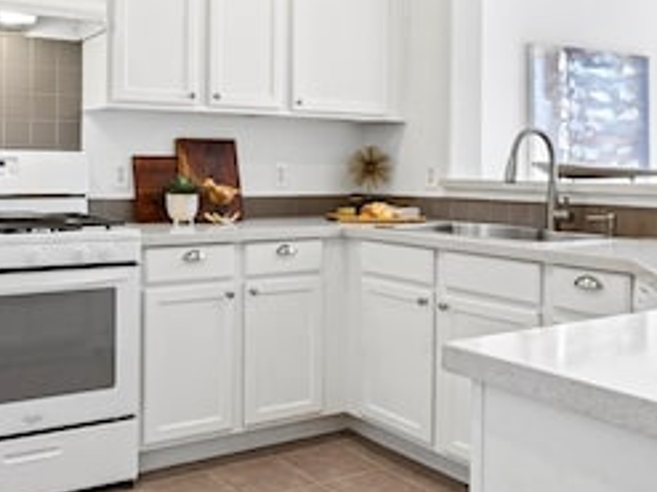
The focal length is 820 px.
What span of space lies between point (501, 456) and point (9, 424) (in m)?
2.04

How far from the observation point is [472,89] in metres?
3.85

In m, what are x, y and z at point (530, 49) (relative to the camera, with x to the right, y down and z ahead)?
(1.11, -1.11, 4.58)

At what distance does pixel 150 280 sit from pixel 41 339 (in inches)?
18.0

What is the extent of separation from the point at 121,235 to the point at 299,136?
141 centimetres

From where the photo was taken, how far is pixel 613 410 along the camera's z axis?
0.94 meters

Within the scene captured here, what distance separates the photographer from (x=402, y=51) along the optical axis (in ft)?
13.2

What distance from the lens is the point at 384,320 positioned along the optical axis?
131 inches

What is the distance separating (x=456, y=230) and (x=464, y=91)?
648mm

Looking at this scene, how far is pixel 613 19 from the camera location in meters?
5.19

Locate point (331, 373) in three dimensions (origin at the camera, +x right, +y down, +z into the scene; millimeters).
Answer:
(-4, 518, 3500)

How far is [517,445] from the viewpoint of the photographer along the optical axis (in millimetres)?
1081

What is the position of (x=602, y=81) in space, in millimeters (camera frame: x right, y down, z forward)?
(1661, -1029, 5112)

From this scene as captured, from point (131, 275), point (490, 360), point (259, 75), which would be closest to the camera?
point (490, 360)

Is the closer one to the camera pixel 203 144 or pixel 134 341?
pixel 134 341

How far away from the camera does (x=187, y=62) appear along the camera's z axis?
10.9ft

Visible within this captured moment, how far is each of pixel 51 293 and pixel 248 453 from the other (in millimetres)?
1107

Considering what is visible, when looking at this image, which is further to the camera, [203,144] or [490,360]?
[203,144]

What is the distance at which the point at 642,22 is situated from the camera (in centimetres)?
543

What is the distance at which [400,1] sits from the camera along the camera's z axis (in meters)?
3.98

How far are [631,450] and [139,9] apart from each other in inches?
108

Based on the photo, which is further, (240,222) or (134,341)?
(240,222)

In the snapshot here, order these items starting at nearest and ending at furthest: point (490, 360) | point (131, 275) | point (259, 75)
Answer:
point (490, 360)
point (131, 275)
point (259, 75)
